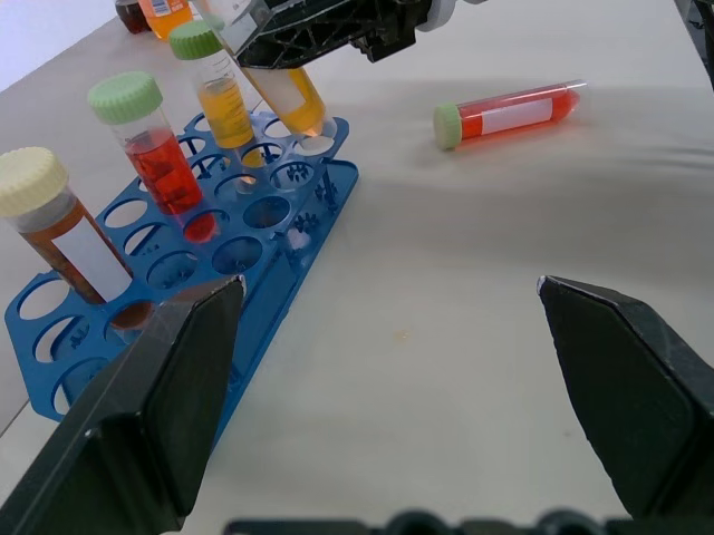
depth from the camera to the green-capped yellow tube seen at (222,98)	28.5 centimetres.
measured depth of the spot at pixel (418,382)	21.6 centimetres.
